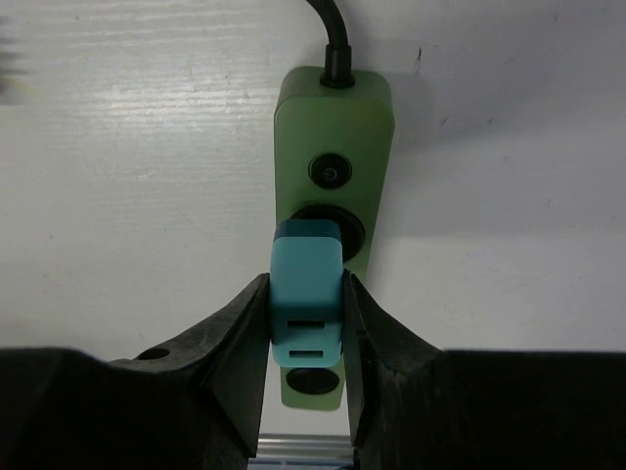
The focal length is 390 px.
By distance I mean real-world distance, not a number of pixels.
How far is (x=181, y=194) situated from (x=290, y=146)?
0.08m

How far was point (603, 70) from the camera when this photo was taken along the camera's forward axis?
5.91 inches

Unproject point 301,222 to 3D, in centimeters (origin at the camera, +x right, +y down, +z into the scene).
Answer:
(-0.7, -0.4, 15.0)

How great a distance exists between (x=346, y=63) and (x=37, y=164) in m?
0.17

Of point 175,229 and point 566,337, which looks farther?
point 566,337

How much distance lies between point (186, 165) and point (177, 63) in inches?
1.97

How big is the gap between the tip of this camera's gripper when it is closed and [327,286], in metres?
0.02

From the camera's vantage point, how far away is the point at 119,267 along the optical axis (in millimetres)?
244

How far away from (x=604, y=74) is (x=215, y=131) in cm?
16.4

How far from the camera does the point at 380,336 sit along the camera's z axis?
84mm

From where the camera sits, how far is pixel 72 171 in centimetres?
19.6

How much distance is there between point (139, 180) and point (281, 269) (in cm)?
10.8

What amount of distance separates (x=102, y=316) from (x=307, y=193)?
0.692ft

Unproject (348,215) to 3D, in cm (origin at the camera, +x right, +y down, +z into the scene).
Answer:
(1.2, -0.7, 16.8)

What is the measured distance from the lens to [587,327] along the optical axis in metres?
0.26

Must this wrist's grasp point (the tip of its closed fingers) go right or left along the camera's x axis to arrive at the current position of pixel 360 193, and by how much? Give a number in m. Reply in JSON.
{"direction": "right", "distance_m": 0.022}

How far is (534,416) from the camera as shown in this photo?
0.100 feet

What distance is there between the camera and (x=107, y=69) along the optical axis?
0.524 feet

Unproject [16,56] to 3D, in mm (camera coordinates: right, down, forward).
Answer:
(-127, -73, 158)

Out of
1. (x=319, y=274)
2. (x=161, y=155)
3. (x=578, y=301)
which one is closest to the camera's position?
(x=319, y=274)

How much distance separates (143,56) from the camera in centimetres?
15.6

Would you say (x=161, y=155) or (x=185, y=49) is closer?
(x=185, y=49)

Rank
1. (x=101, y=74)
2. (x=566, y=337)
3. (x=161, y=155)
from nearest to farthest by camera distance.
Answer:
1. (x=101, y=74)
2. (x=161, y=155)
3. (x=566, y=337)

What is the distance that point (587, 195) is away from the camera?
189 mm

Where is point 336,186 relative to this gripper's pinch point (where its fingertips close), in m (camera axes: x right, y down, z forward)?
(0.012, -0.038, 0.010)

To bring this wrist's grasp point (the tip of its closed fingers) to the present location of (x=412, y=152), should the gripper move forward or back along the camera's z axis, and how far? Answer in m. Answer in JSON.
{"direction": "forward", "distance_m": 0.029}

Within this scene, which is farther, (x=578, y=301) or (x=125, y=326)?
(x=125, y=326)
